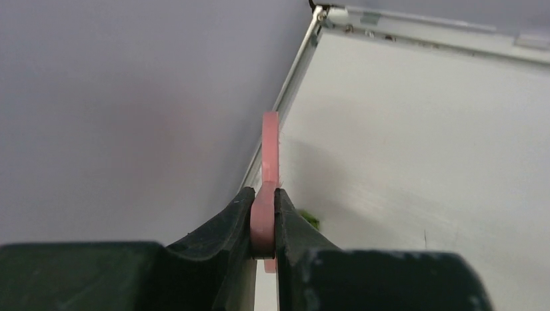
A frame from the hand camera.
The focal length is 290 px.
The spot at (248, 155) lies at roughly 39.7 centimeters from the camera.
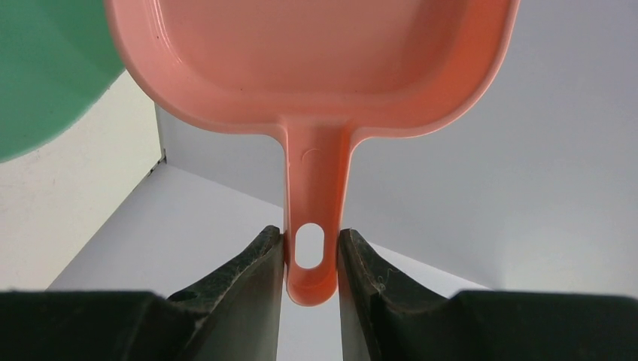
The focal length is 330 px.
The spot at (380, 221) lies at roughly 70.4 centimeters from the camera.
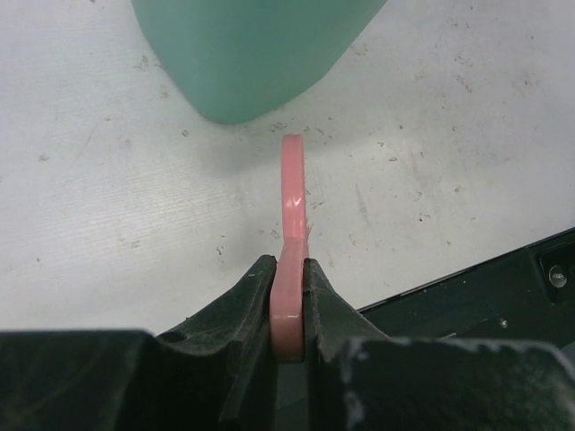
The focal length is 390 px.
The spot at (343, 19) lies at roughly 26.9 centimeters from the camera.
